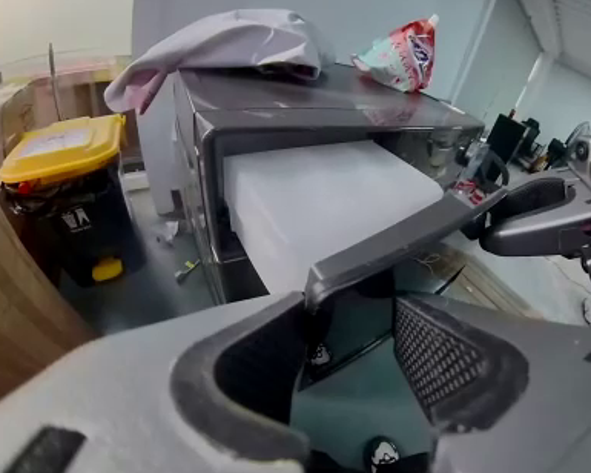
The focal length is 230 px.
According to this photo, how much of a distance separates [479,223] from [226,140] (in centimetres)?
20.5

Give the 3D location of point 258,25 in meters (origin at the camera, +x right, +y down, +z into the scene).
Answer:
(-0.062, -0.263, 0.223)

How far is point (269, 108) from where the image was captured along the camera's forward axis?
188 millimetres

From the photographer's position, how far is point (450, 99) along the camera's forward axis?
61.84 inches

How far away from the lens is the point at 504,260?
151.9 cm

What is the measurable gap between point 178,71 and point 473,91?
9.596 ft

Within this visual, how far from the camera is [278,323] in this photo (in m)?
0.085

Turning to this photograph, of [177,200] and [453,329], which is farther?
[177,200]

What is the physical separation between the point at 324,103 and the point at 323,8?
977 mm

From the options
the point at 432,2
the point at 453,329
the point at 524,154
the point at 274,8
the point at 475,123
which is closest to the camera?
the point at 453,329

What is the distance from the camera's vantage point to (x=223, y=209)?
207mm

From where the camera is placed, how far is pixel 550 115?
2.400 m

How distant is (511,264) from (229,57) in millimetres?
2350

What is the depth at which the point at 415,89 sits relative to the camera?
438 mm

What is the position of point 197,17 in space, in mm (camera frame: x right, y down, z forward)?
(-412, -755, 601)

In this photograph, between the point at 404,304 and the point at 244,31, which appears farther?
the point at 244,31

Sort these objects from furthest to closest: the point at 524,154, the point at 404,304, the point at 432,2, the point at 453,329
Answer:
the point at 524,154 → the point at 432,2 → the point at 404,304 → the point at 453,329

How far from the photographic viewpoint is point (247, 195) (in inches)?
6.07

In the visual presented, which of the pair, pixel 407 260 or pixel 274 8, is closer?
pixel 407 260

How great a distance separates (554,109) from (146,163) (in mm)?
6152

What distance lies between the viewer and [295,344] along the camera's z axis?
0.097m

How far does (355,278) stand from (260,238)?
69 millimetres

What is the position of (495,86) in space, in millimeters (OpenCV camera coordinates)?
(2606, -1885, 1890)
